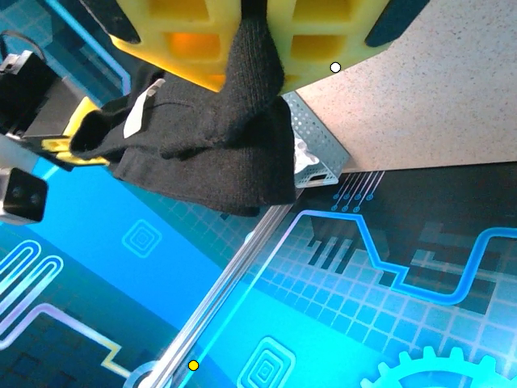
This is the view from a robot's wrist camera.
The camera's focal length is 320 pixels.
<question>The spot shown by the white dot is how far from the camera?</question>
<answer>7.3 centimetres.</answer>
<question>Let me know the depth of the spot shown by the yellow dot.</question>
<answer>75.5 centimetres.</answer>
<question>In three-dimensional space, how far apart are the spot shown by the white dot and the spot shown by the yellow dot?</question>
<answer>83.1 centimetres.</answer>
